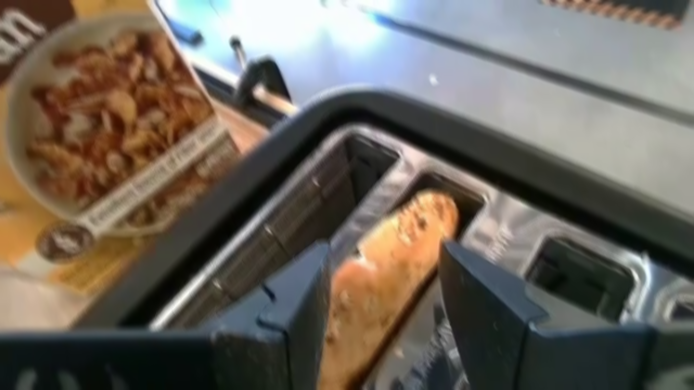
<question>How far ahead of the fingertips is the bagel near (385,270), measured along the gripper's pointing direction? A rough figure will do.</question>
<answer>Close to 6 mm.</answer>
